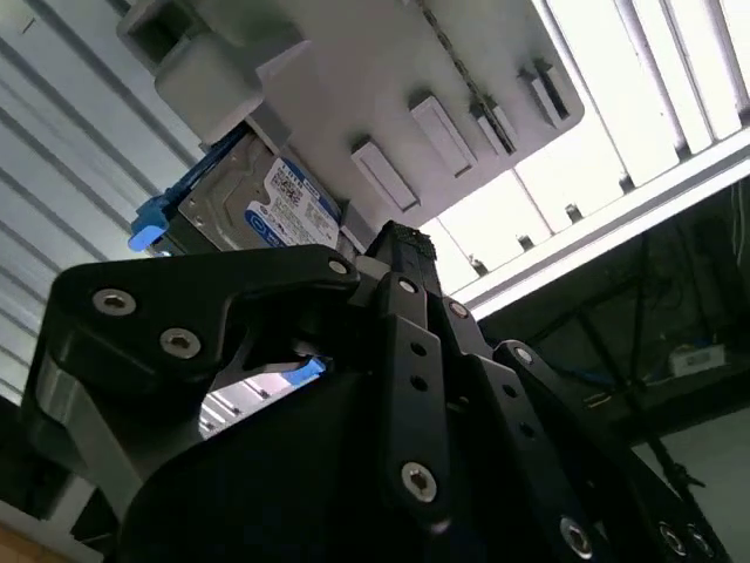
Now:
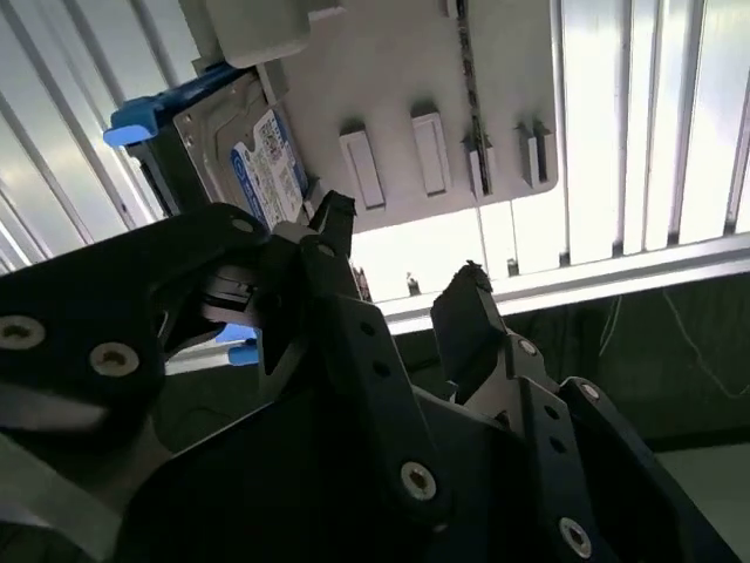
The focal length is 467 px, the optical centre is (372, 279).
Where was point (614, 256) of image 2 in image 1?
[682, 160]
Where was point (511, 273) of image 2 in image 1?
[574, 219]
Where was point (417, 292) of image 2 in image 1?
[485, 271]
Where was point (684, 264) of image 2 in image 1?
out of view
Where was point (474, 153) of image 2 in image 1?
[481, 118]
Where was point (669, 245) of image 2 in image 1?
[745, 125]
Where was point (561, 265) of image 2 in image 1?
[626, 192]
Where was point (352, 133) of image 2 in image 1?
[360, 147]
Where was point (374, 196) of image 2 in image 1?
[405, 197]
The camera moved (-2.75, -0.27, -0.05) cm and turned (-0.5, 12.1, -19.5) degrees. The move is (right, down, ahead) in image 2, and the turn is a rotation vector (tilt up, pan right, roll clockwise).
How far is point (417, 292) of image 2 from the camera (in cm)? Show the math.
Same point in image 1: (485, 271)
Lens distortion: small
Corrected for the turn = (485, 271) rotated by (0.5, -12.1, 19.5) degrees = (383, 288)
Disparity in x = 383 - 417 = -34 px
Pixels from centre = 383 - 372 = 11 px
Depth = (focal length * move right - pixels from centre * move ahead) / disparity = (467 * (-2.75) - 11 * (-0.05)) / (-34) = (-1284.25 - (-0.55)) / (-34) = -1283.7 / (-34) = 37.8 cm
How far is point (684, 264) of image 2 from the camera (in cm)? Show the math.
Same point in image 1: out of view, so can't triangulate
Depth by eye ≈ 35.9 cm
